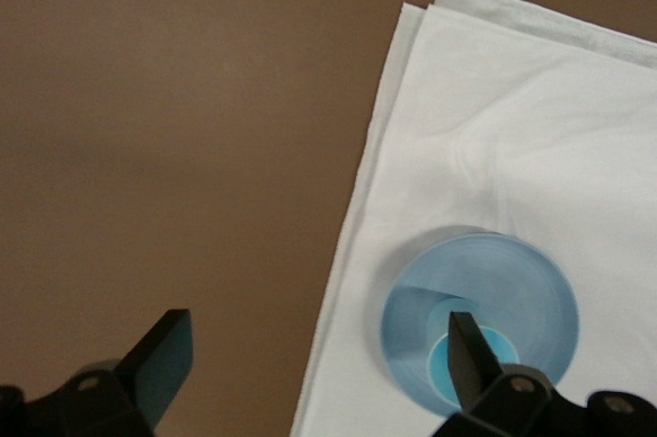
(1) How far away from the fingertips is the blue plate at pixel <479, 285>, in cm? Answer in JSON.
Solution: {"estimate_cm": 31.7}
